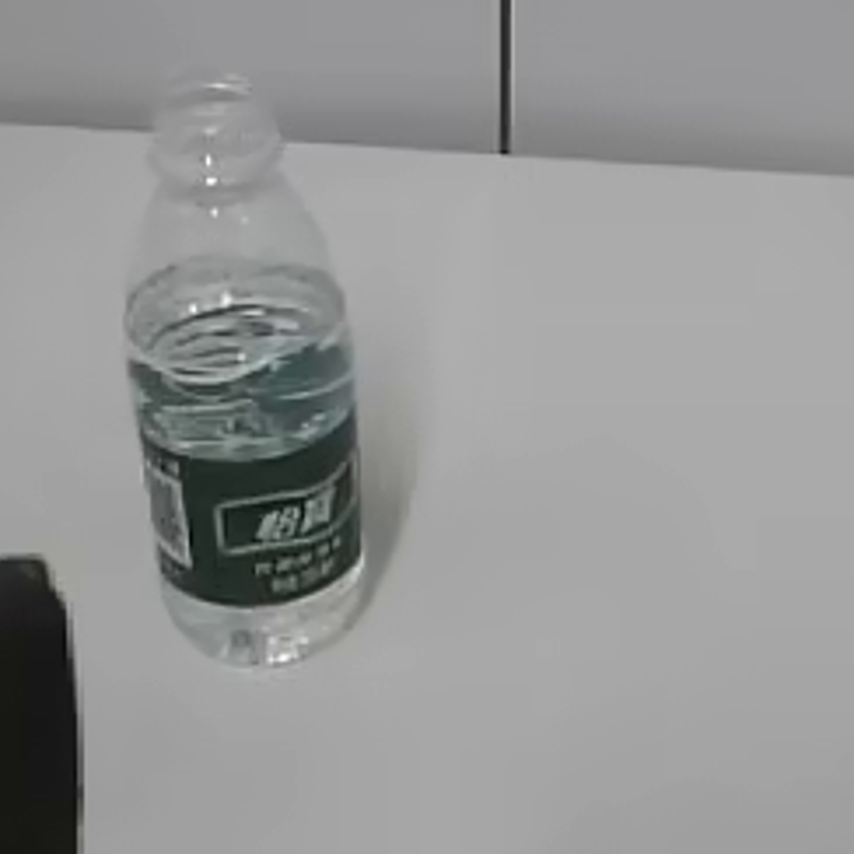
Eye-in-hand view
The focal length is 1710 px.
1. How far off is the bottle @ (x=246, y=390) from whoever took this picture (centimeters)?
~45.1 centimeters
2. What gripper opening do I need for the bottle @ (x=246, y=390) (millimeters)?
~59 millimeters
